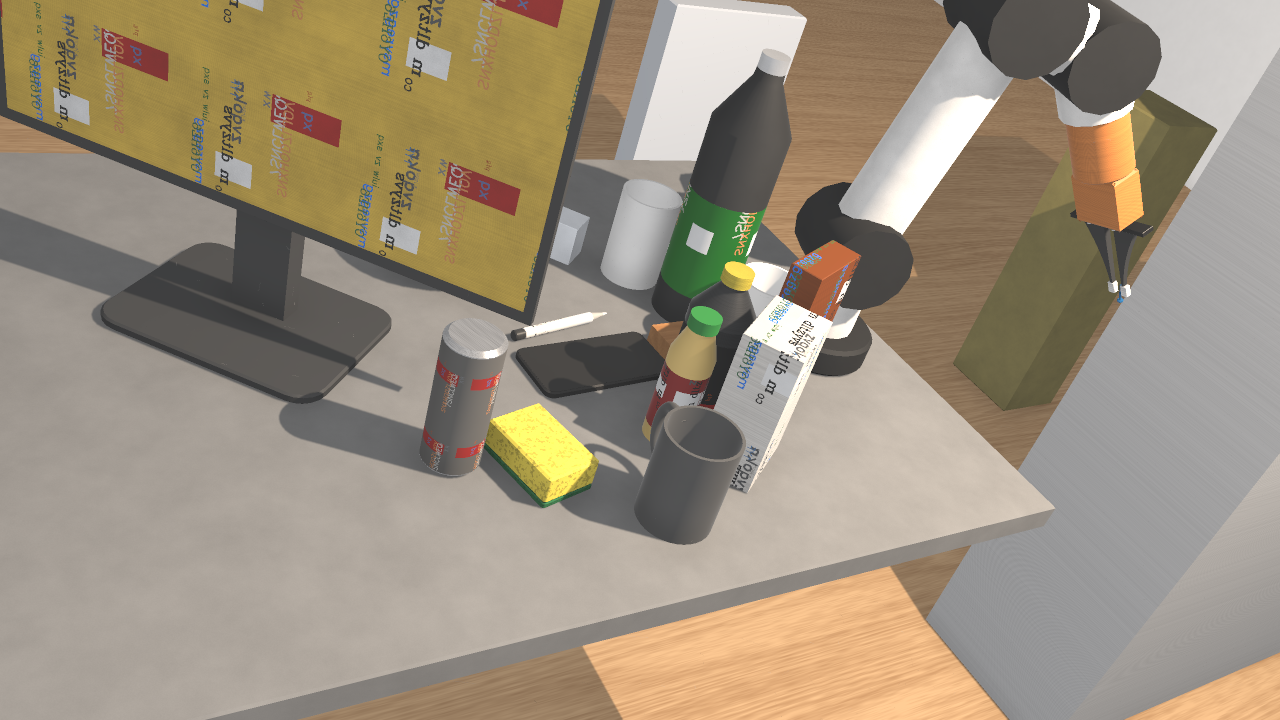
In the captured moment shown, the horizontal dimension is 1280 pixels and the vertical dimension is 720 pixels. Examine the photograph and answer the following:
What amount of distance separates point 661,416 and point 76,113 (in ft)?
1.91

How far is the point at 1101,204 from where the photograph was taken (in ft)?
3.98

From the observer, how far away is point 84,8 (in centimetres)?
89.2

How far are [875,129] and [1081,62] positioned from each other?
307.8cm

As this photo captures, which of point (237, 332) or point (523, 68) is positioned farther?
point (237, 332)

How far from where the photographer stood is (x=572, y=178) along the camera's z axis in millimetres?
1443

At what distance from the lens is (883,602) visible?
1974 millimetres

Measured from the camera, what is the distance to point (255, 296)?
100.7cm

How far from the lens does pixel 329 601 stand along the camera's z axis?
78.0 centimetres

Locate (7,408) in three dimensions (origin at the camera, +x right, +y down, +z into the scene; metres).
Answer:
(-0.498, 0.038, 0.847)

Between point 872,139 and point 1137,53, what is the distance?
295.3 centimetres

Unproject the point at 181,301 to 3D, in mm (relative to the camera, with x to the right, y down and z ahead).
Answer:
(-425, -54, 996)

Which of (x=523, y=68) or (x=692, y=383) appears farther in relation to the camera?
(x=692, y=383)

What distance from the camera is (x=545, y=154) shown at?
2.761 ft

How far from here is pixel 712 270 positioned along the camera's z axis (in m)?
1.17

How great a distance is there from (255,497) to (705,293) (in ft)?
1.44

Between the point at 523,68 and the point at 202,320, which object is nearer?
the point at 523,68
